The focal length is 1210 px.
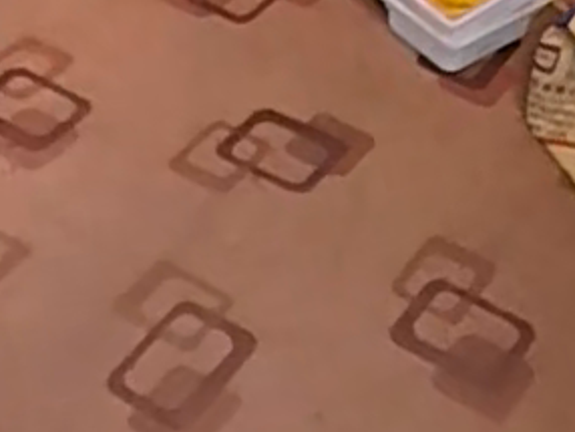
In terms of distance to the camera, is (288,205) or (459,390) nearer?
(459,390)

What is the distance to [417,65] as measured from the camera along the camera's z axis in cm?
209.8

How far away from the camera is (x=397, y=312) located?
1.765 m

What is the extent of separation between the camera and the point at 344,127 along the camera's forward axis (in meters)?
2.026

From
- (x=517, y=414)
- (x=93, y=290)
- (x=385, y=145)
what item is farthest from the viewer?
(x=385, y=145)

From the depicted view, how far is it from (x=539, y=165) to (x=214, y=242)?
540mm

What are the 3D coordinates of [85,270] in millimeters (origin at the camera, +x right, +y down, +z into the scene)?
(-296, 80, 1837)

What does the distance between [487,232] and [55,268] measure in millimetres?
646

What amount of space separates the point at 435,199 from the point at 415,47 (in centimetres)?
32.0

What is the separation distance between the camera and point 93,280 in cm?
181.9

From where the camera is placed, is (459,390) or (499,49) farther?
(499,49)

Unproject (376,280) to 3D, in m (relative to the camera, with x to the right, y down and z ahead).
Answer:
(0.133, 0.096, 1.807)

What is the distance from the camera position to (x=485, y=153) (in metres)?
1.960

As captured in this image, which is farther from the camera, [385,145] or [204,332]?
[385,145]

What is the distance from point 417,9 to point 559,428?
82.7 centimetres

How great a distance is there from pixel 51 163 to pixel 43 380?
442 mm

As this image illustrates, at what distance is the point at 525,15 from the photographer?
2057 mm

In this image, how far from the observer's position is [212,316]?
5.712 feet

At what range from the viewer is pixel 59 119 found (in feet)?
6.817

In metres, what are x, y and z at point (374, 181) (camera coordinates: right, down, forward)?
(0.139, -0.054, 1.930)

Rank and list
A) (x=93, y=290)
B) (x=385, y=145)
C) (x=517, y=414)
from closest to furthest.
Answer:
(x=517, y=414) → (x=93, y=290) → (x=385, y=145)

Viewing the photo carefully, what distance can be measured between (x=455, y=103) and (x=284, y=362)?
60.6 centimetres

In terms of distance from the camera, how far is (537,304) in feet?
5.744
